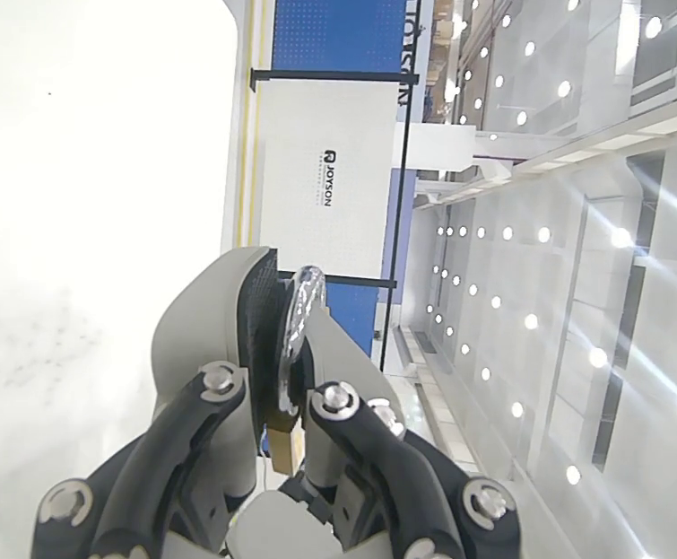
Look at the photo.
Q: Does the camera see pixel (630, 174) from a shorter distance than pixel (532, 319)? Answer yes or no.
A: yes
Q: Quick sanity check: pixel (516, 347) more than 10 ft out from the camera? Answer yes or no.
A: yes
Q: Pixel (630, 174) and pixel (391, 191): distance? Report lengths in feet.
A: approx. 18.1 ft
